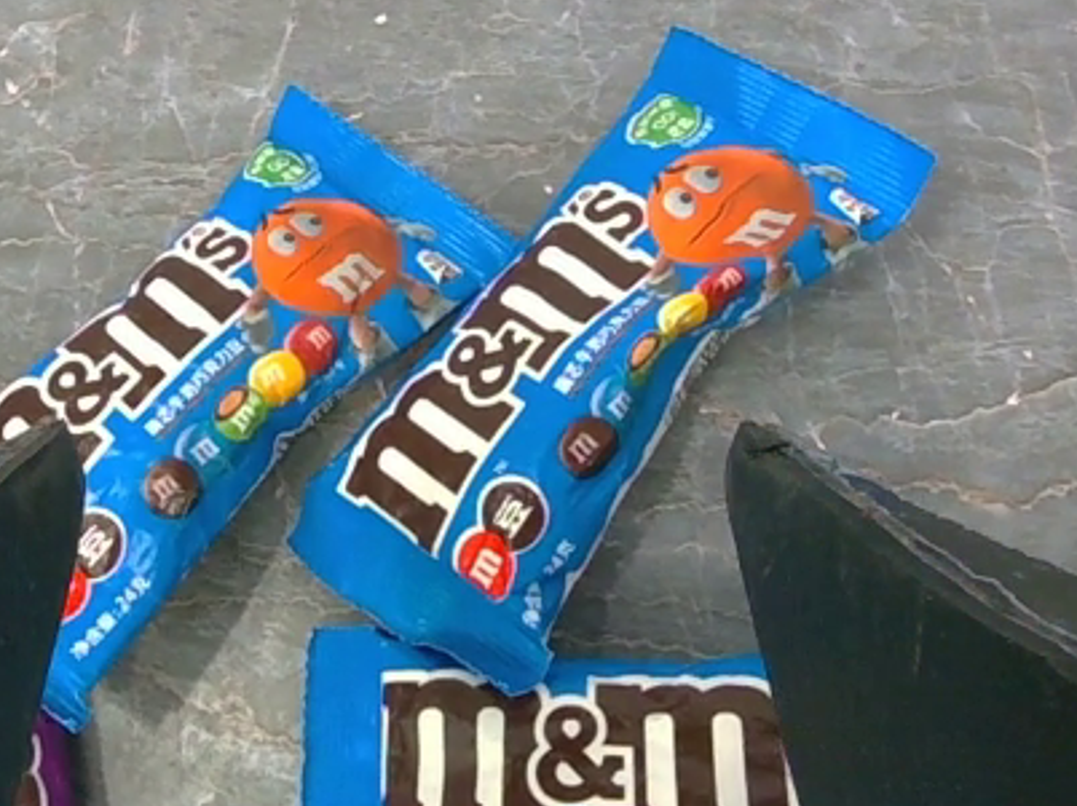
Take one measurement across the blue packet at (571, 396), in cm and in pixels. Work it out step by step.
Actual span ≈ 13.5 cm
Opposite edges: (388, 628), (814, 91)
Span in the image = √((814 − 388)² + (628 − 91)²) = 685 px
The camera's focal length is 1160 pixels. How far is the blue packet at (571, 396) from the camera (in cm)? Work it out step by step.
Distance from the camera = focal length × actual span / span in the image = 1160 × 13.5 / 685 = 22.9 cm
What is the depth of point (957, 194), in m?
0.240
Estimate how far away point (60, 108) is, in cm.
29.0
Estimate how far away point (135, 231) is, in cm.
27.4
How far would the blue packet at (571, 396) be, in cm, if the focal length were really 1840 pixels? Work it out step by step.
Distance from the camera = focal length × actual span / span in the image = 1840 × 13.5 / 685 = 36.3 cm
